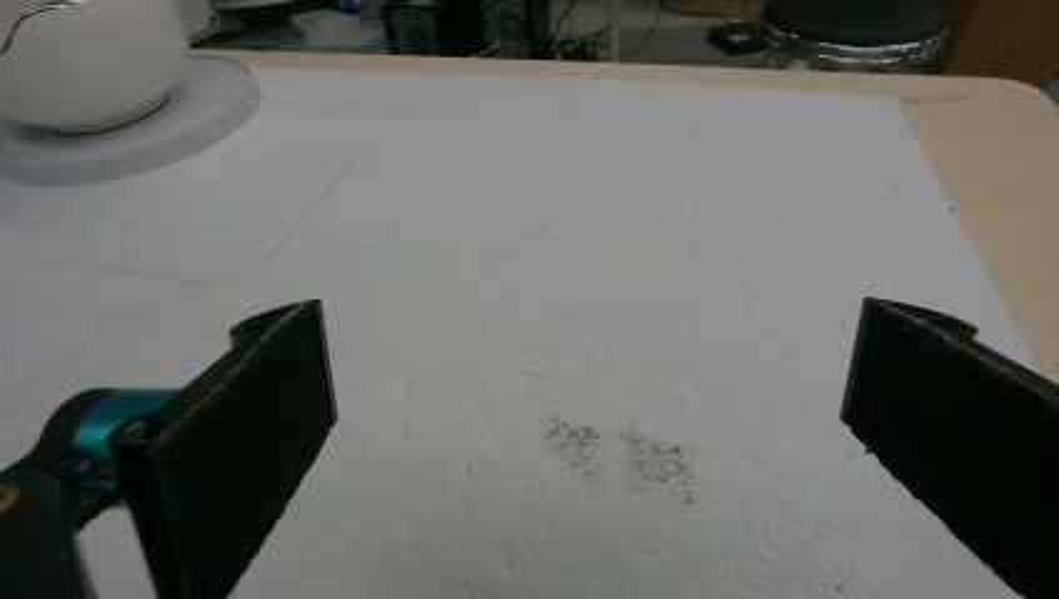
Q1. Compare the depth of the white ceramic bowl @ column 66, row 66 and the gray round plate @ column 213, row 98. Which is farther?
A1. The gray round plate.

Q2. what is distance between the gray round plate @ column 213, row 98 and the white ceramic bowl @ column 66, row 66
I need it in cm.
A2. 8.4 cm.

